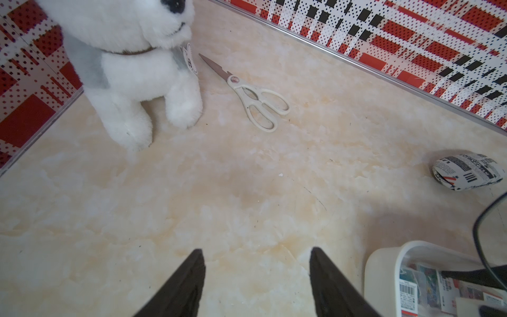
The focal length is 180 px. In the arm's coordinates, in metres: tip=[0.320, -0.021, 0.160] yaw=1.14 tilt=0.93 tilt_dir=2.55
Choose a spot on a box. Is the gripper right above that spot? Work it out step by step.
Box: at (384, 263)
Spot straight below the gripper: (231, 251)
Gap right in the picture ≈ 0.186 m
Gap up in the picture ≈ -0.014 m
Picture right, in the arm's axes = (cos(yaw), sin(yaw)) = (cos(1.14), sin(1.14)) = (0.418, 0.909)
Picture up, in the arm's axes = (-sin(yaw), cos(yaw)) = (-0.909, 0.418)
Move = gap right · picture right + gap up · picture up = 0.186 · (0.418, 0.909) + (-0.014) · (-0.909, 0.418) = (0.090, 0.163) m
Goal = tip + move = (0.320, -0.021) + (0.090, 0.163) = (0.410, 0.142) m
Distance to move = √(0.090² + 0.163²) = 0.186 m
Lined up (within 0.02 m)? 0.186 ≥ 0.02, so no
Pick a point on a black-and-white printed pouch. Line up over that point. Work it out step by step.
Black-and-white printed pouch: at (466, 171)
Spot straight below the gripper: (231, 251)
Gap right in the picture ≈ 0.409 m
Gap up in the picture ≈ 0.119 m
Picture right, in the arm's axes = (cos(yaw), sin(yaw)) = (cos(1.14), sin(1.14)) = (0.418, 0.909)
Picture up, in the arm's axes = (-sin(yaw), cos(yaw)) = (-0.909, 0.418)
Move = gap right · picture right + gap up · picture up = 0.409 · (0.418, 0.909) + 0.119 · (-0.909, 0.418) = (0.063, 0.422) m
Goal = tip + move = (0.320, -0.021) + (0.063, 0.422) = (0.383, 0.401) m
Distance to move = √(0.063² + 0.422²) = 0.427 m
Lined up before moving (within 0.02 m)? 0.427 ≥ 0.02, so no
